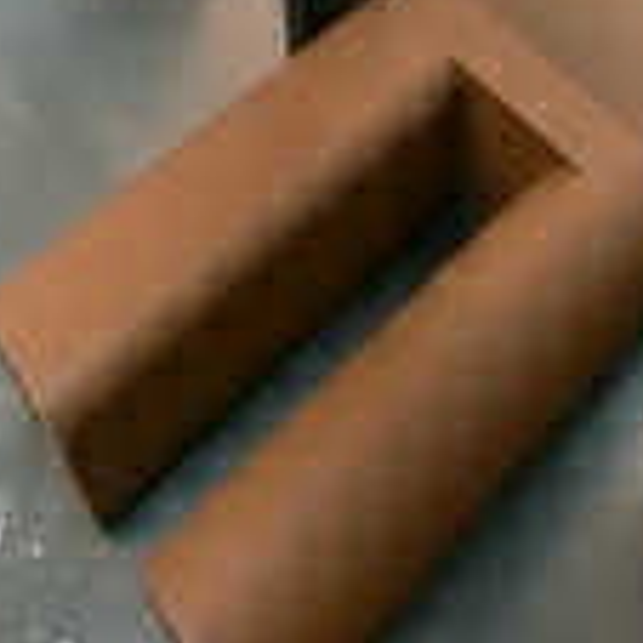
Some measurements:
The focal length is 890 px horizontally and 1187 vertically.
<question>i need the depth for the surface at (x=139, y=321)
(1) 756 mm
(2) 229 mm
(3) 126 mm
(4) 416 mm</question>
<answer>3</answer>
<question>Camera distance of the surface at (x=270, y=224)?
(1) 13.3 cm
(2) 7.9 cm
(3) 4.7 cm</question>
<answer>1</answer>
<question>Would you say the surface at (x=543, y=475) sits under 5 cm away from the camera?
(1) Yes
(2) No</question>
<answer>2</answer>
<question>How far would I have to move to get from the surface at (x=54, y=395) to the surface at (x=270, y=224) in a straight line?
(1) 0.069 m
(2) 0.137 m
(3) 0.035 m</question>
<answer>3</answer>
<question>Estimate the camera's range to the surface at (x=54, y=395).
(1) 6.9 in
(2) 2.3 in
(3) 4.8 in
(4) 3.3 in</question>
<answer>3</answer>
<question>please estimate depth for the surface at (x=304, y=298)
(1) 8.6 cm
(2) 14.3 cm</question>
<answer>2</answer>
